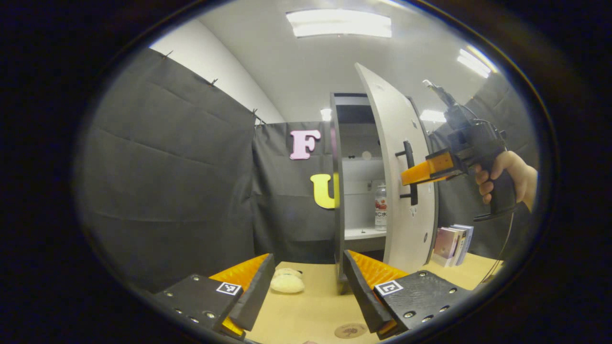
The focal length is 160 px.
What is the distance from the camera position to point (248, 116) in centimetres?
142.5

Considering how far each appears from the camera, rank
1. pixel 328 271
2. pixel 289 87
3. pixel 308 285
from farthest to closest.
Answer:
pixel 289 87, pixel 328 271, pixel 308 285

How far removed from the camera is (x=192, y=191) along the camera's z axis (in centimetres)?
69.0

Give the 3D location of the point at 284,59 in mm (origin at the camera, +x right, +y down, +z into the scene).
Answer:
(-340, -2227, 1904)

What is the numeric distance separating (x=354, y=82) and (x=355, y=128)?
88.65 inches

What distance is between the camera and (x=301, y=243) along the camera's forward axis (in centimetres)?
105.2

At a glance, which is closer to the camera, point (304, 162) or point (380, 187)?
point (380, 187)

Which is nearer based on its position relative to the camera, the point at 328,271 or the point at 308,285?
the point at 308,285

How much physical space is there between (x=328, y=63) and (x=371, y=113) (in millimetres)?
2147

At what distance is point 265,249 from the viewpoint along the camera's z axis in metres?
1.062

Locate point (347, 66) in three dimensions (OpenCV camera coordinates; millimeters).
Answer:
(727, -2064, 1911)

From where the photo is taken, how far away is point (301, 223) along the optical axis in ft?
3.637

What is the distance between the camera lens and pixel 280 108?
338.8cm

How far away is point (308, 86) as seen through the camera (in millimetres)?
2595

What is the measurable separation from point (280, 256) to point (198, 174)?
91.3 cm

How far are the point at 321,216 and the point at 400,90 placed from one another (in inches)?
115.93

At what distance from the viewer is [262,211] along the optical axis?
1163 mm

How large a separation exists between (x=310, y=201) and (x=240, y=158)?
2.294 feet

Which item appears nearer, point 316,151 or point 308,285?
point 308,285

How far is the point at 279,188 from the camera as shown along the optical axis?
124.5 centimetres

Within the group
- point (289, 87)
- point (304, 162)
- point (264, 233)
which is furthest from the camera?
point (289, 87)

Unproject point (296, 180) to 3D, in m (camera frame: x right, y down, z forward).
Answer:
(-0.071, 0.065, 1.298)

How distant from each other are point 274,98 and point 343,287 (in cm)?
365.5
